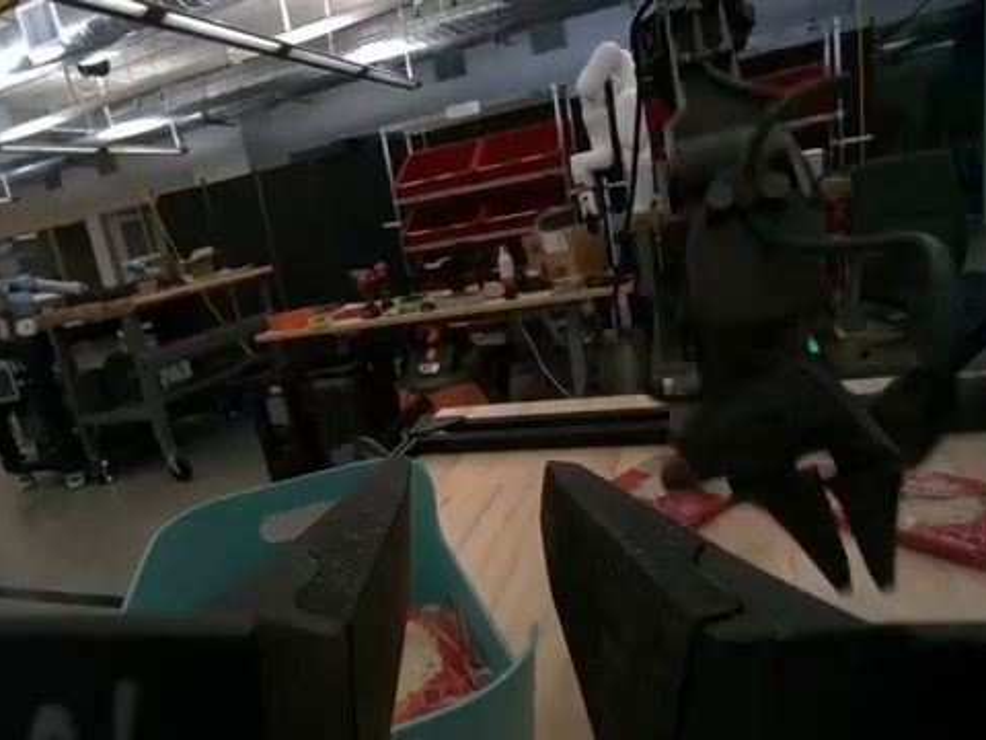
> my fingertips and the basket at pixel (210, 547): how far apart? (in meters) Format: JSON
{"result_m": 0.384}
